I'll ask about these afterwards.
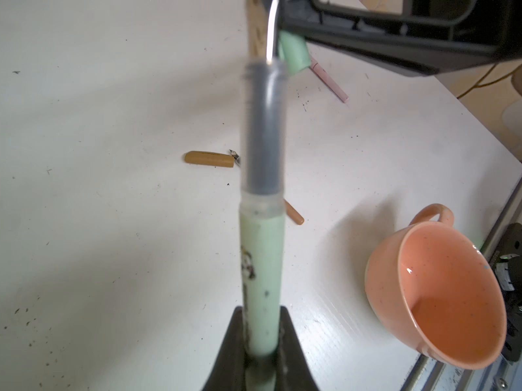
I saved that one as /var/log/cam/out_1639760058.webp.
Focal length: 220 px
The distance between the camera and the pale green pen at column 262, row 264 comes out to 6 centimeters.
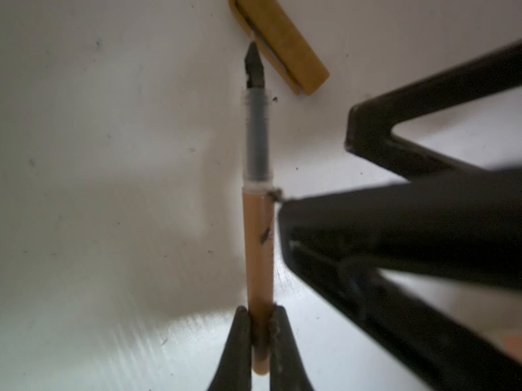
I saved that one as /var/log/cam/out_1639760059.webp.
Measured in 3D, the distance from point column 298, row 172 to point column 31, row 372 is 15 centimeters.
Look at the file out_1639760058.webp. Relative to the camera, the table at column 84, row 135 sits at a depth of 25 centimeters.
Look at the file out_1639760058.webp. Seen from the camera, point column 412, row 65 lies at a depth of 10 centimeters.
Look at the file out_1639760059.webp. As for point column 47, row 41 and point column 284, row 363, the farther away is point column 47, row 41.
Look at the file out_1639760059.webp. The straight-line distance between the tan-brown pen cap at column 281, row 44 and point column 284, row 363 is 11 centimeters.
